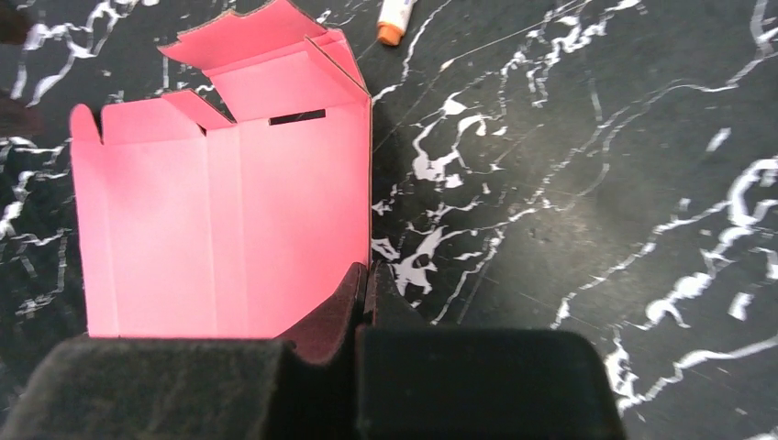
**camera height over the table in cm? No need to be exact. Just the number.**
19

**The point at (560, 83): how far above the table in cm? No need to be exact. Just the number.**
0

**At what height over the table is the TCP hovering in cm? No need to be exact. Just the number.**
5

